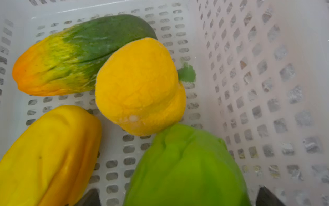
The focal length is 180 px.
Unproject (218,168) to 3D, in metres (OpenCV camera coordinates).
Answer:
(0.028, 0.031, 0.090)

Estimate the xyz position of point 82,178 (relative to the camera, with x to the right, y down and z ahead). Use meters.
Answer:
(-0.061, 0.052, 0.138)

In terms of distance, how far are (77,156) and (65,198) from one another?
0.089 feet

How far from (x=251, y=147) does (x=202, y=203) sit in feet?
0.192

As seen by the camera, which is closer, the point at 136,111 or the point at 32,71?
the point at 136,111

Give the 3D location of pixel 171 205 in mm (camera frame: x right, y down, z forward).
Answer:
(4, 46, 88)

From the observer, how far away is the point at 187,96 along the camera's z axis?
175 millimetres

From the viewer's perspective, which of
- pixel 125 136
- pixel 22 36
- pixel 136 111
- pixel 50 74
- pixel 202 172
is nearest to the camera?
pixel 202 172

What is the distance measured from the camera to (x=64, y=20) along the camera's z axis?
0.215m

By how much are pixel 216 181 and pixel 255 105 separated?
54mm

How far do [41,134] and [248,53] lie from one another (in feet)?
0.493

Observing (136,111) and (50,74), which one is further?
(50,74)

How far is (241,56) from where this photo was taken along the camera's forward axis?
0.122 meters

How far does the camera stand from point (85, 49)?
0.146 meters

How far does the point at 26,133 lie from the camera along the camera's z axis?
13.2 centimetres

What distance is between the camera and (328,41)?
0.228 ft

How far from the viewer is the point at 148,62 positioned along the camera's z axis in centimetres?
11.4

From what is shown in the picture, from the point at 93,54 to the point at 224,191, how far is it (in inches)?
5.12

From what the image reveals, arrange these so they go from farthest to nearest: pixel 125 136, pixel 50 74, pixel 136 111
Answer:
pixel 125 136, pixel 50 74, pixel 136 111

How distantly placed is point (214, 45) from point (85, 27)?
11.3 centimetres

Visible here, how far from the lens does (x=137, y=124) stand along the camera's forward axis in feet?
0.395

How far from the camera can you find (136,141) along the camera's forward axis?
0.560 ft

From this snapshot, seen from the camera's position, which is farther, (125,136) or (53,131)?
(125,136)
